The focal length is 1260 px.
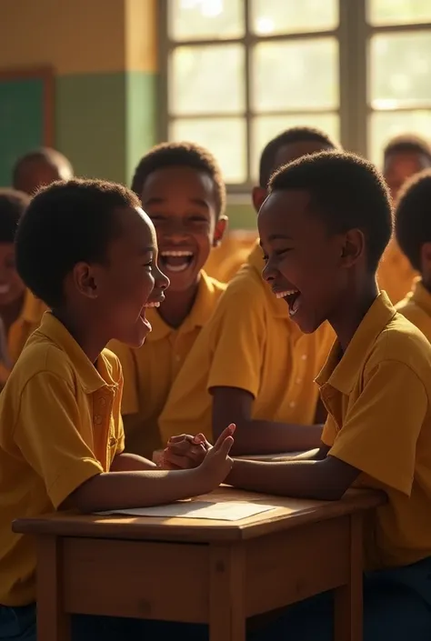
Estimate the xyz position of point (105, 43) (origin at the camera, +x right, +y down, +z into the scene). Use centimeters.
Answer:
(-54, -135, 614)

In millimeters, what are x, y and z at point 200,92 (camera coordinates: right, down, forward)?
(-77, -1174, 6492)

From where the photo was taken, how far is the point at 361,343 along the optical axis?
85.7 inches

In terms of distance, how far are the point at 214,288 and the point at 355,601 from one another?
1.40 m

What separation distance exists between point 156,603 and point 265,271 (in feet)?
2.27

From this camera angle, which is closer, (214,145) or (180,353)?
(180,353)

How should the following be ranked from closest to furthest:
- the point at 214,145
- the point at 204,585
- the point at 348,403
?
the point at 204,585 < the point at 348,403 < the point at 214,145

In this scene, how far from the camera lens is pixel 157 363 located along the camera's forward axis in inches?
126

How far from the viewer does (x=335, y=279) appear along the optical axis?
225 cm

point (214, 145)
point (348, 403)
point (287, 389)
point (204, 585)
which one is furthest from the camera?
point (214, 145)

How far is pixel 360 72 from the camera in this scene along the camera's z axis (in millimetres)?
6152

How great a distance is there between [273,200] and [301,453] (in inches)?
25.2

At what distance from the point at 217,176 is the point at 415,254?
0.63 metres

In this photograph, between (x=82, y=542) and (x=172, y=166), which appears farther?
(x=172, y=166)

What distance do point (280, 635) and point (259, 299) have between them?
1.01m

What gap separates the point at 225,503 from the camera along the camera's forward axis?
76.7 inches

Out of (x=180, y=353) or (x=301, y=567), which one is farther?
(x=180, y=353)

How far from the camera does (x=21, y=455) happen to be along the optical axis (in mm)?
2088

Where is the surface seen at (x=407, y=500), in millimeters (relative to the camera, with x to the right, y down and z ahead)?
(320, 300, 2102)

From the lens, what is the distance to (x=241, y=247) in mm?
5816

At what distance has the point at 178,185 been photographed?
10.7 feet

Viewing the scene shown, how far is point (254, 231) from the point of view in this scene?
243 inches

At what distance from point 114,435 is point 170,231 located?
922 mm
